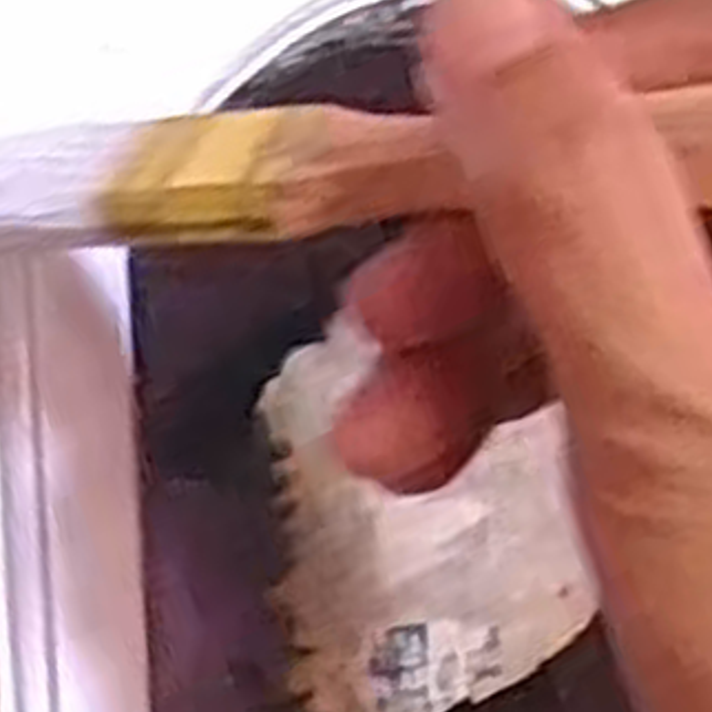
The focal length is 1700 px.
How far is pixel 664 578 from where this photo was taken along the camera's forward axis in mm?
208

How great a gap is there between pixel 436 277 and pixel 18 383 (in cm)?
8.9

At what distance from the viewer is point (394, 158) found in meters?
0.226

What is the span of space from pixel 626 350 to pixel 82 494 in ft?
0.398

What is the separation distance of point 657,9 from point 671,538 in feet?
0.213

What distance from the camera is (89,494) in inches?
11.47

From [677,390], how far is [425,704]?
0.182 meters

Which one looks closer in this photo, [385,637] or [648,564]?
[648,564]

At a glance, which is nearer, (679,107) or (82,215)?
(679,107)

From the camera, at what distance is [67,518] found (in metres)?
0.287

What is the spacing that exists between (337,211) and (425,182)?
0.013 m

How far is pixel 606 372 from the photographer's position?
20.2 cm

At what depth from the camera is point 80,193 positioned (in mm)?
240

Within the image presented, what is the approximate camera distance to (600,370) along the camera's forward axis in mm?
202

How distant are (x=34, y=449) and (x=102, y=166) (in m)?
0.062

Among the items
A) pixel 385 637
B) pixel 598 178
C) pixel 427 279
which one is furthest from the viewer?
pixel 385 637

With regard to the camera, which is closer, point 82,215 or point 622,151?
point 622,151

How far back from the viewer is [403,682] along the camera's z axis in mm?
364

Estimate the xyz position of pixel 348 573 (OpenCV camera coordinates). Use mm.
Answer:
(-2, 45, 351)

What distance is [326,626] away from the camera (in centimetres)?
34.7

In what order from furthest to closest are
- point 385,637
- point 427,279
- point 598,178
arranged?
point 385,637, point 427,279, point 598,178

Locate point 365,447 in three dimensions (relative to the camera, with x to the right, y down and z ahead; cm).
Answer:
(0.1, 1.2, 22.8)

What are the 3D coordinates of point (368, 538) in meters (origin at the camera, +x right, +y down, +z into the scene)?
(0.003, 0.038, 0.354)
